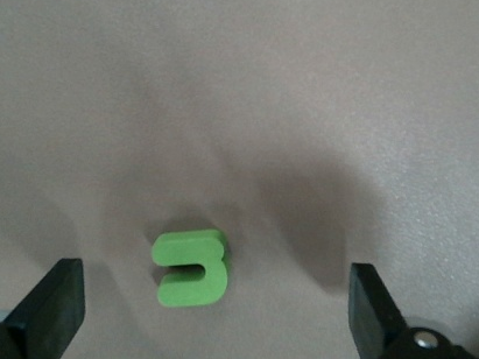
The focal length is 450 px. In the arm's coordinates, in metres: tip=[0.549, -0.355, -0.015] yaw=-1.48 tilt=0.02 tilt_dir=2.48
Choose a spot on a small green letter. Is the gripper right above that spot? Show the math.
Small green letter: at (197, 286)
Where the gripper would land: (217, 284)
Offset right in the picture ~ -0.005 m
Offset up in the picture ~ 0.008 m
Picture right, in the arm's axes = (cos(yaw), sin(yaw)) = (cos(-1.48), sin(-1.48)) = (0.091, -0.996)
Picture up, in the arm's axes = (-sin(yaw), cos(yaw)) = (0.996, 0.091)
Move = offset right * picture right + offset up * picture up = -0.005 * (0.091, -0.996) + 0.008 * (0.996, 0.091) = (0.008, 0.006) m
Goal = tip + move = (0.549, -0.355) + (0.008, 0.006) = (0.557, -0.349) m
Length of the move = sqrt(0.008**2 + 0.006**2) = 0.010 m
Lined up (within 0.02 m)? 0.010 < 0.02, so yes
